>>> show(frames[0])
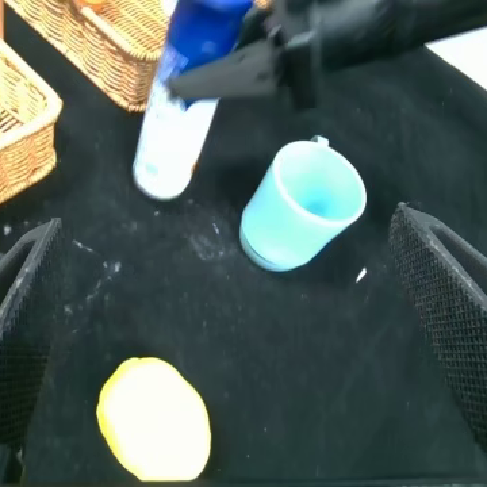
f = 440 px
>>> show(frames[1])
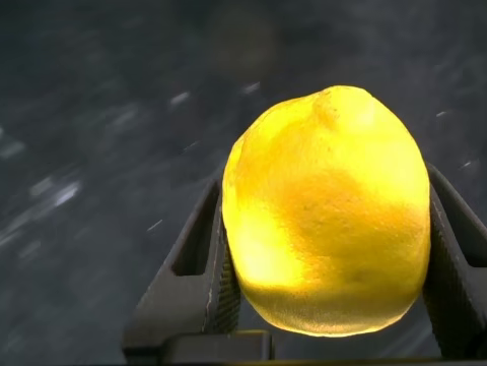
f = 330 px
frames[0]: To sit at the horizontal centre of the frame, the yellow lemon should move right.
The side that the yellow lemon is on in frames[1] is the right.
